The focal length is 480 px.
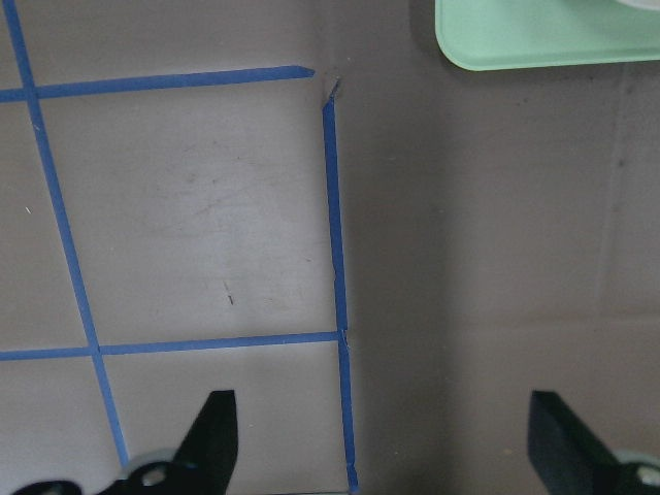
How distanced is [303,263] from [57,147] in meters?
0.231

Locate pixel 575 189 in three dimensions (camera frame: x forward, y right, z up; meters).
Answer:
(0.422, 0.208, 0.050)

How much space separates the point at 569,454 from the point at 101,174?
413 millimetres

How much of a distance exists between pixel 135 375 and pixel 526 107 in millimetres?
443

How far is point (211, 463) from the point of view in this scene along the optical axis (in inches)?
4.15

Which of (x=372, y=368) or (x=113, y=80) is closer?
(x=113, y=80)

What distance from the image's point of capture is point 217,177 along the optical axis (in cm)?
41.5

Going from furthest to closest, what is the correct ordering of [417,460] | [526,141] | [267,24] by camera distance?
[417,460]
[526,141]
[267,24]

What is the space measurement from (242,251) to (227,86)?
0.143 meters

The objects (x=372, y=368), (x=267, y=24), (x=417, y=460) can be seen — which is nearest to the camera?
(x=267, y=24)

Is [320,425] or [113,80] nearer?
[113,80]

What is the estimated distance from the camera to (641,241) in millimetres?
439

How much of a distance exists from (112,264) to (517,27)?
1.313ft

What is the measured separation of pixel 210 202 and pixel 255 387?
0.196 meters

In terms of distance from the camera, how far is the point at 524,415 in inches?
19.78

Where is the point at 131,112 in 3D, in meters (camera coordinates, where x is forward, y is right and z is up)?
(0.396, -0.170, 0.110)

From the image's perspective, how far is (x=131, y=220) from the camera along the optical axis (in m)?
0.428

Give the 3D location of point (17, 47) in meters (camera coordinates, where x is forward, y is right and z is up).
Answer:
(0.379, -0.254, 0.157)

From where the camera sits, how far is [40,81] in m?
0.388

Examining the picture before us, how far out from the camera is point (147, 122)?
39.9 centimetres

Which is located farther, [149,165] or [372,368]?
[372,368]

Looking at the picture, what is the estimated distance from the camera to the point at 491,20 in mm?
375

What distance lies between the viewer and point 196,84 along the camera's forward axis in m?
0.389
